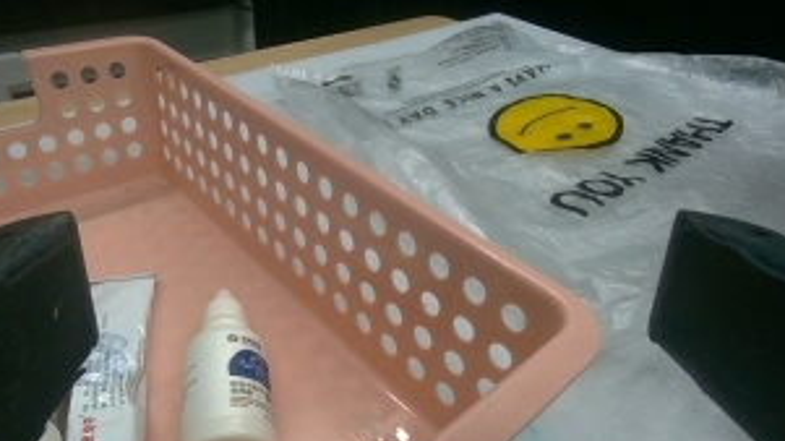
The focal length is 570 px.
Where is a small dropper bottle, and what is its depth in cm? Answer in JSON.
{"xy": [228, 390], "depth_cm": 18.7}
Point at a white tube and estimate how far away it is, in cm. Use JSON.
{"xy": [105, 410], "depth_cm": 19.4}
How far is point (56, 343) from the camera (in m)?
0.074
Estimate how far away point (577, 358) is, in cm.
13.6
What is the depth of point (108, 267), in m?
0.282
